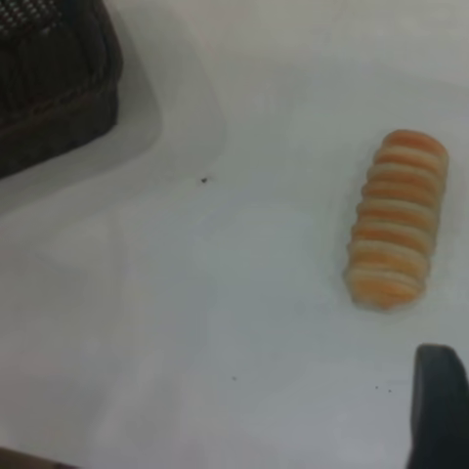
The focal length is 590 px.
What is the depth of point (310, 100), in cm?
54.3
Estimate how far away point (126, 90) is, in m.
0.568
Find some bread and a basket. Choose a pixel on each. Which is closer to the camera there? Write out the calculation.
Bread: pixel (396, 220), depth ~ 44.5 cm
Basket: pixel (49, 78), depth ~ 55.7 cm
Depths: 44.5 < 55.7
Closer to the camera: bread
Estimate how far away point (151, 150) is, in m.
0.540
